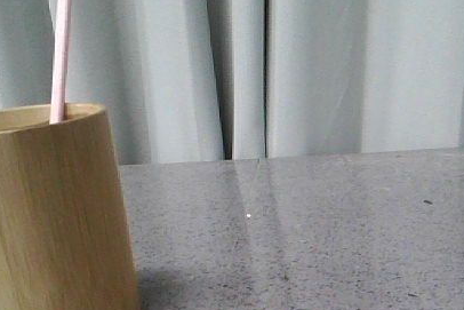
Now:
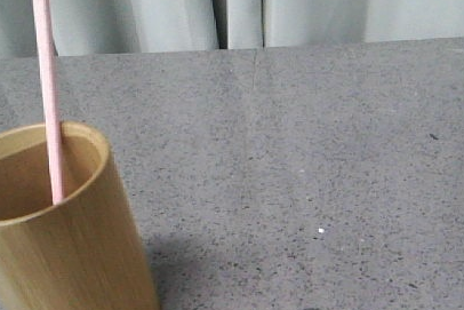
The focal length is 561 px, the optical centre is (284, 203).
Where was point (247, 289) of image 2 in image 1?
[235, 302]
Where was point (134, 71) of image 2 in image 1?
[143, 173]
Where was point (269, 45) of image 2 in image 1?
[271, 156]
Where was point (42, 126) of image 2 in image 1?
[48, 105]
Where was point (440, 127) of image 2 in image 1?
[434, 196]
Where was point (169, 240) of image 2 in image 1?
[159, 271]
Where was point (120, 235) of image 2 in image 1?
[107, 186]
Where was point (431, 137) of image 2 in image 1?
[425, 202]
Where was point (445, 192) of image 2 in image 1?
[441, 234]
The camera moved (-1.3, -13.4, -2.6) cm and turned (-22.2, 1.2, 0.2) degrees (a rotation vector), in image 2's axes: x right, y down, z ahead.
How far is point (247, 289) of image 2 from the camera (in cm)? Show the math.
Match in image 1: (235, 302)
Lens distortion: small
Corrected for the turn = (235, 302) rotated by (22.2, -1.2, -0.2) degrees = (223, 82)
Parallax in y = 82 - 289 = -207 px
Pixels from centre = 82 - 203 = -121 px
Depth = (focal length * move down - pixels from centre * move ahead) / parallax = (561 * (-13.4) - (-121) * (-2.6)) / (-207) = (-7517.4 - 314.6) / (-207) = -7832 / (-207) = 37.8 cm
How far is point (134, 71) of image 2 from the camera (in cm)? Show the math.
Match in image 1: (143, 173)
Lens distortion: small
Corrected for the turn = (143, 173) rotated by (22.2, -1.2, -0.2) degrees = (114, -62)
Parallax in y = -62 - 71 = -133 px
Pixels from centre = -62 - 203 = -265 px
Depth = (focal length * move down - pixels from centre * move ahead) / parallax = (561 * (-13.4) - (-265) * (-2.6)) / (-133) = (-7517.4 - 689) / (-133) = -8206.4 / (-133) = 61.7 cm
